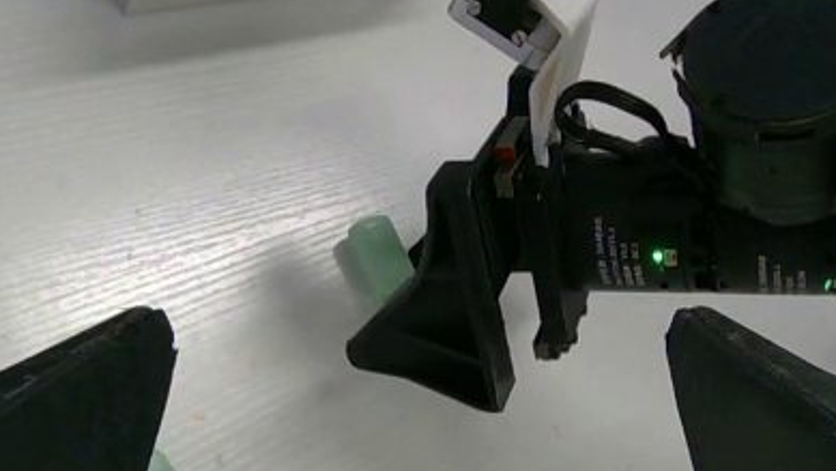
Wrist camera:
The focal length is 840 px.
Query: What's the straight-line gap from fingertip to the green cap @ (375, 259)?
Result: 10.4 in.
